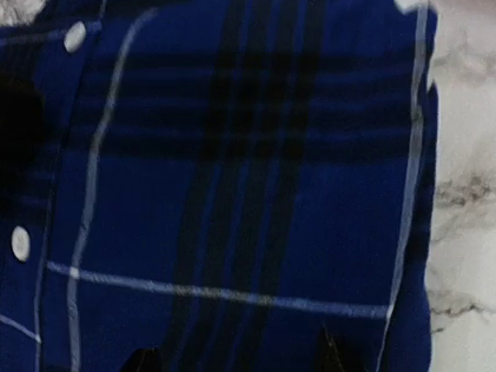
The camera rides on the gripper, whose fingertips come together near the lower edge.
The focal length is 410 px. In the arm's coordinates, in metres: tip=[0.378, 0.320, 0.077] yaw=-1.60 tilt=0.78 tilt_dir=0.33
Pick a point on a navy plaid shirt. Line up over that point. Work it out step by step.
Navy plaid shirt: pixel (222, 200)
Going straight down, the gripper lands at: (251, 351)
Offset right in the picture ≈ -0.007 m
Offset up in the picture ≈ 0.047 m
Picture right, in the arm's axes = (cos(yaw), sin(yaw)) = (cos(-1.60), sin(-1.60)) = (-0.029, -1.000)
Picture up, in the arm's axes = (-sin(yaw), cos(yaw)) = (1.000, -0.029)
Move = offset right · picture right + offset up · picture up = -0.007 · (-0.029, -1.000) + 0.047 · (1.000, -0.029) = (0.047, 0.006) m
New position = tip + move = (0.378, 0.320) + (0.047, 0.006) = (0.425, 0.326) m
Distance to move = √(0.047² + 0.006²) = 0.047 m
Lined up before the move (within 0.02 m)? 0.047 ≥ 0.02, so no
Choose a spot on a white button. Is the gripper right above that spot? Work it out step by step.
White button: pixel (77, 34)
Going straight down, the gripper lands at: (251, 351)
Offset right in the picture ≈ -0.069 m
Offset up in the picture ≈ 0.119 m
Picture right, in the arm's axes = (cos(yaw), sin(yaw)) = (cos(-1.60), sin(-1.60)) = (-0.029, -1.000)
Picture up, in the arm's axes = (-sin(yaw), cos(yaw)) = (1.000, -0.029)
Move = offset right · picture right + offset up · picture up = -0.069 · (-0.029, -1.000) + 0.119 · (1.000, -0.029) = (0.121, 0.066) m
New position = tip + move = (0.378, 0.320) + (0.121, 0.066) = (0.499, 0.386) m
Distance to move = √(0.121² + 0.066²) = 0.138 m
Lined up (within 0.02 m)? 0.138 ≥ 0.02, so no
